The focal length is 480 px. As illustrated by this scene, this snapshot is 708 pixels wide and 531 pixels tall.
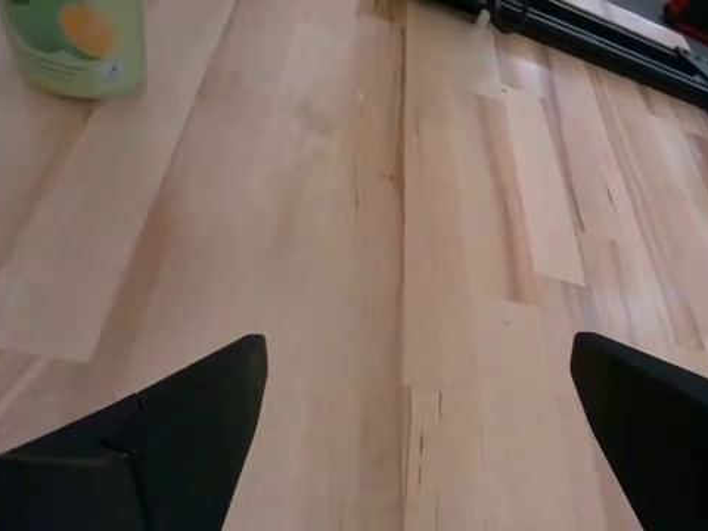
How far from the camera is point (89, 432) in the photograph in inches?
2.53

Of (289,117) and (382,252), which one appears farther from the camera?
(289,117)

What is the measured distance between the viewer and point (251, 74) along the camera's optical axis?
325 millimetres

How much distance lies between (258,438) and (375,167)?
185 mm

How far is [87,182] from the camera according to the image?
0.804 ft

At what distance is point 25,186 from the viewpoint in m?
0.234

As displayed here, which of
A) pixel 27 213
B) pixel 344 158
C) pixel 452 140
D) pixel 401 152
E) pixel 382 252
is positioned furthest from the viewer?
pixel 452 140

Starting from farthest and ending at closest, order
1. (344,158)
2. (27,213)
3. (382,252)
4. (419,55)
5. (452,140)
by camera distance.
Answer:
(419,55)
(452,140)
(344,158)
(382,252)
(27,213)

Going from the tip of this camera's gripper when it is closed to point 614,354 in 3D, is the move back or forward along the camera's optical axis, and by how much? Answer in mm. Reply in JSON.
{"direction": "back", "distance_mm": 20}

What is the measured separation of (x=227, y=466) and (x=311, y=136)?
0.254m

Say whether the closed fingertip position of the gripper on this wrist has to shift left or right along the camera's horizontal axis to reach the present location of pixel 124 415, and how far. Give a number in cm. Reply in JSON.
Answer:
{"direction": "left", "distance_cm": 4.9}

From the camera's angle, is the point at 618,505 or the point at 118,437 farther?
the point at 618,505

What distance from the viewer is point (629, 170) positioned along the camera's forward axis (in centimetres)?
41.5

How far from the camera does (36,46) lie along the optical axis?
0.802 ft

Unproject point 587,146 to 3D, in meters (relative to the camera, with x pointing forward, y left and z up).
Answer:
(0.414, -0.209, 0.106)

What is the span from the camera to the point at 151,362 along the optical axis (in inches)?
8.19

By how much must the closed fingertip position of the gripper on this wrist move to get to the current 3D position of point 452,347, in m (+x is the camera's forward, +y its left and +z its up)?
(0.150, -0.037, -0.025)

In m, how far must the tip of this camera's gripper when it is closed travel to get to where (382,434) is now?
0.127

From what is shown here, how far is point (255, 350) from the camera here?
0.328 feet

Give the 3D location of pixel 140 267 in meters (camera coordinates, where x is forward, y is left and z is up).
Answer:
(0.229, 0.100, -0.001)

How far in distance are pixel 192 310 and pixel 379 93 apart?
0.221m

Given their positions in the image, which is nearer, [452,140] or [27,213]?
[27,213]

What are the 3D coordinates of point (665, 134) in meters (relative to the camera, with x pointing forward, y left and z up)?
(0.474, -0.323, 0.135)

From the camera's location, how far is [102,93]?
273 millimetres

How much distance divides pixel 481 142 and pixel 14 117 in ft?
0.972

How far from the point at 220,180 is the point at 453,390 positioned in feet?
0.557

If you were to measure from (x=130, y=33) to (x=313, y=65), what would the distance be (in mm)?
132
